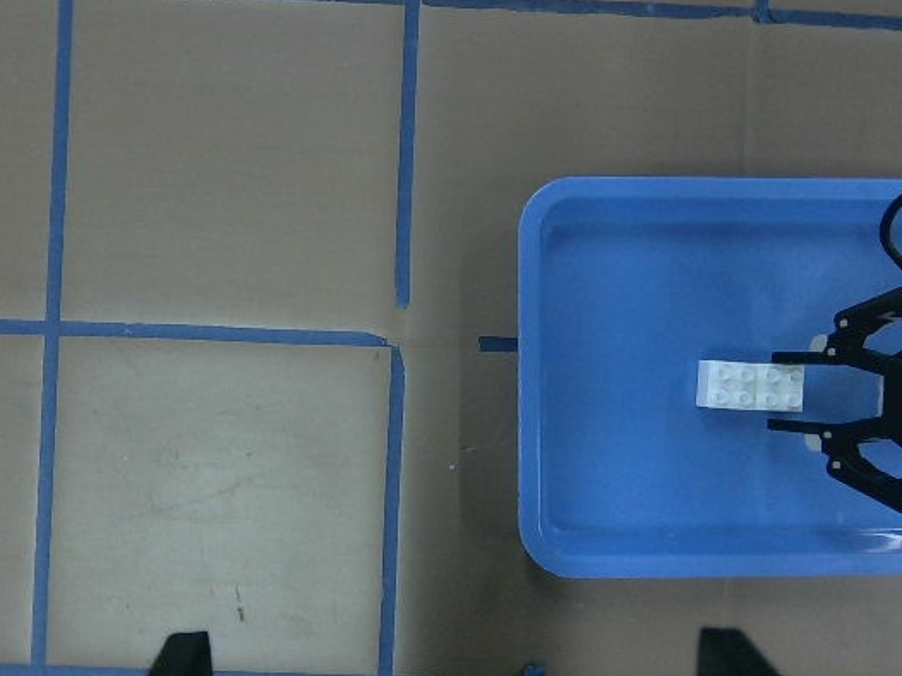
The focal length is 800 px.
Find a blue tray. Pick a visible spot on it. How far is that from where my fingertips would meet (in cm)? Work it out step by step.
Where the fingertips would meet: pixel (458, 638), depth ~ 16.0 cm
Blue tray: pixel (650, 277), depth ~ 56.1 cm
Forward = object depth - fingertip depth = 56.1 - 16.0 = 40.1 cm
Right of the fingertips ~ 16.6 cm
Down from the fingertips ~ -11.1 cm
Distance = sqrt(forward**2 + right**2 + down**2) = sqrt(40.1**2 + 16.6**2 + (-11.1)**2) = 44.8 cm
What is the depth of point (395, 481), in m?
0.558
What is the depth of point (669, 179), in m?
0.530
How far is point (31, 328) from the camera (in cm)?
55.4
